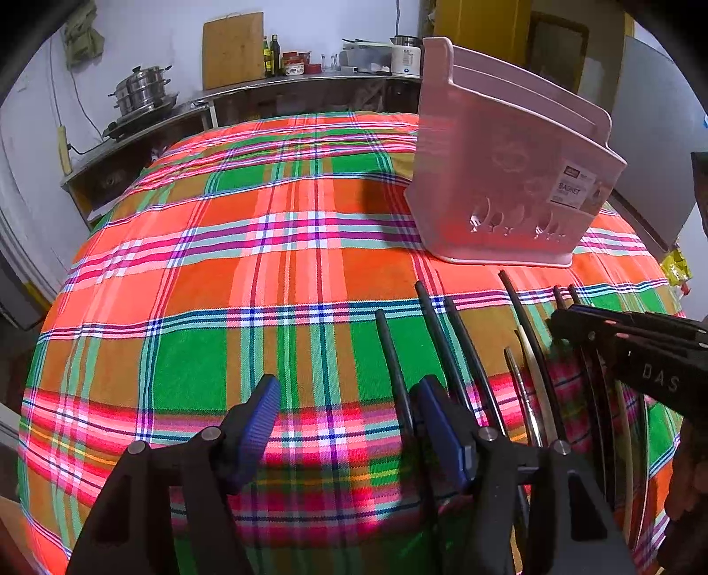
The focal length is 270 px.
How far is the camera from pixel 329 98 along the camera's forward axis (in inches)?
46.55

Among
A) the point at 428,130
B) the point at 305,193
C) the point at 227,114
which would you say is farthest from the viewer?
the point at 227,114

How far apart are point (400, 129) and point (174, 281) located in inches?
14.19

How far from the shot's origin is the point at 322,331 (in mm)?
136

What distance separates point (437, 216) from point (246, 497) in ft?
0.603

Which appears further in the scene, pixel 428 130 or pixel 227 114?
pixel 227 114

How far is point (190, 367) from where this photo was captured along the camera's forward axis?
120 millimetres

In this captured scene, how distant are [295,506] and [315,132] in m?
0.379

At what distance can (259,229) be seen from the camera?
0.177 meters

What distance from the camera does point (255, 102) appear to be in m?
1.038

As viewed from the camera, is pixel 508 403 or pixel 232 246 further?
pixel 232 246

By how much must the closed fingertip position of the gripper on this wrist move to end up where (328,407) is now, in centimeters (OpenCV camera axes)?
(-1.0, 0.9, -1.5)

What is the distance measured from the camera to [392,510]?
0.291 feet

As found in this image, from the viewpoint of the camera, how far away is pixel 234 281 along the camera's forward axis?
0.492 feet

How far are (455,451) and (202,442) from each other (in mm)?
77

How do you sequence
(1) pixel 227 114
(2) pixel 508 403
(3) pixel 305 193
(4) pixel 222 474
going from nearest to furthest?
1. (4) pixel 222 474
2. (2) pixel 508 403
3. (3) pixel 305 193
4. (1) pixel 227 114

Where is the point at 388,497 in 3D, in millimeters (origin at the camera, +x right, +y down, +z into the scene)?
(16, 78, 92)

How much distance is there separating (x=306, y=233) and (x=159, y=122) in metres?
1.090

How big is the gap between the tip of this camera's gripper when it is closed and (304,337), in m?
0.031

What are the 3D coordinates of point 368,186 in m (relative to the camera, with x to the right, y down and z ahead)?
(0.015, -0.103, 0.213)

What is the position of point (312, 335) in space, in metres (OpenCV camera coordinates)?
(-0.019, 0.013, 0.134)

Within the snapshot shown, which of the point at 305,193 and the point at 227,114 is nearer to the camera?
the point at 305,193

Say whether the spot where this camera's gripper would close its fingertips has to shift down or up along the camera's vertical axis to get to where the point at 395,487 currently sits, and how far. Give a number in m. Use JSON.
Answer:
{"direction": "down", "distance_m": 0.040}

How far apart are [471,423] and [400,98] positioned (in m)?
1.747

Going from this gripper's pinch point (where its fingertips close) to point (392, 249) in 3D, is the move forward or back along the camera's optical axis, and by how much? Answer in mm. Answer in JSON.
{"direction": "forward", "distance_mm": 41}

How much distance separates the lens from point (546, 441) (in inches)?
3.92

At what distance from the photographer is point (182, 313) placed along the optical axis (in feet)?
0.445
